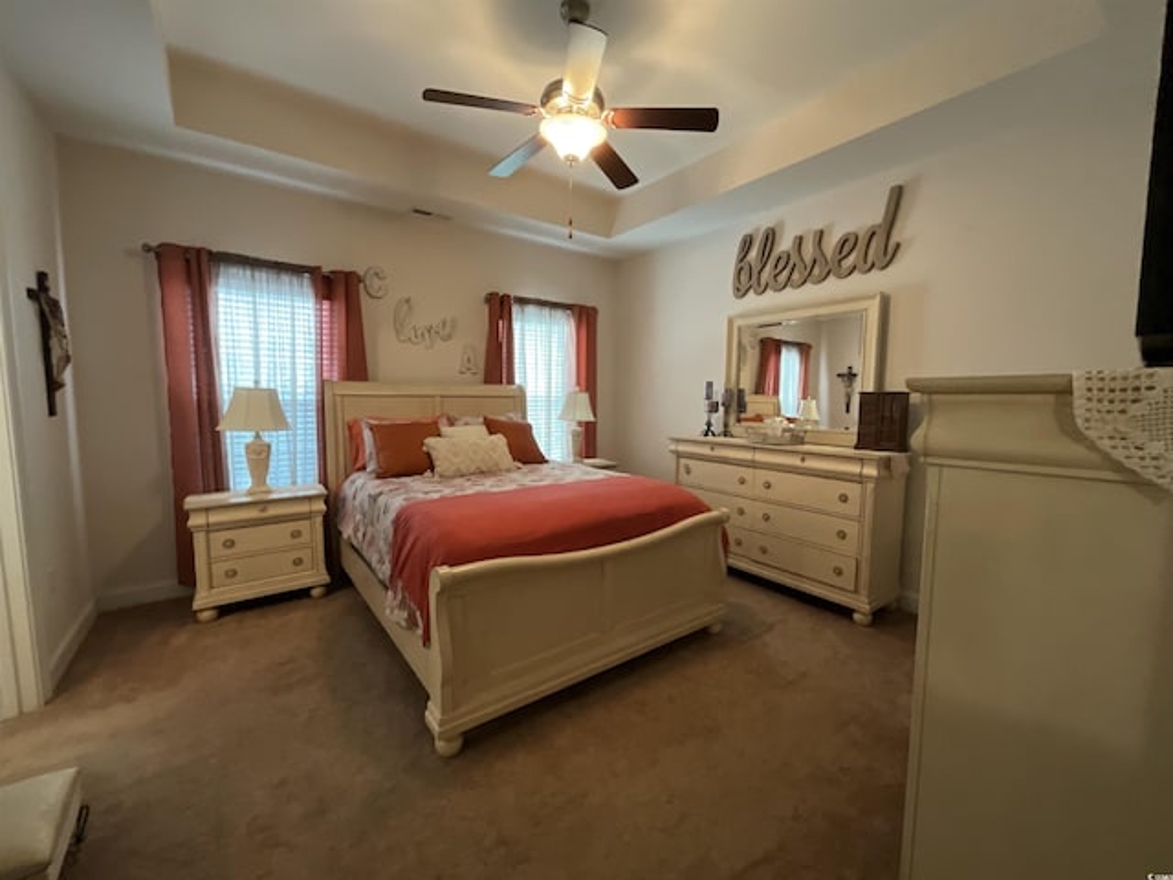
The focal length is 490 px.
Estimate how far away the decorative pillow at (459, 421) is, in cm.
347.9
